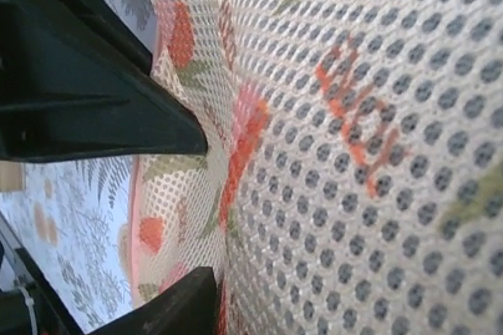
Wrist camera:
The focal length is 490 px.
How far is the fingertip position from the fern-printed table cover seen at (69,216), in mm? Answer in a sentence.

The gap is 308 millimeters.

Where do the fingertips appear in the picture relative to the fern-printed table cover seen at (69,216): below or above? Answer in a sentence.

The fingertips appear below the fern-printed table cover seen at (69,216) in the picture.

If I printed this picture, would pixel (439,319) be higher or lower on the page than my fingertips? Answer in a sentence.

Pixel (439,319) is lower in the picture.

